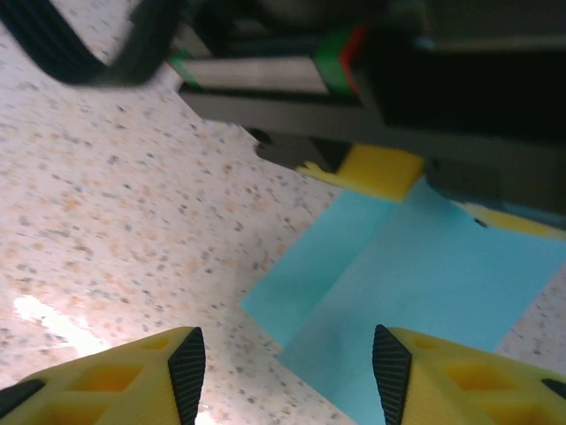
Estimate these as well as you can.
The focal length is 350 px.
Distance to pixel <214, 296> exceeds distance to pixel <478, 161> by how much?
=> 10.1 cm
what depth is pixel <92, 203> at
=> 14.0 cm
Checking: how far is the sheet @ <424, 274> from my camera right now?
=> 14.3 cm
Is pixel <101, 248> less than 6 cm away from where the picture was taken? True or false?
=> false
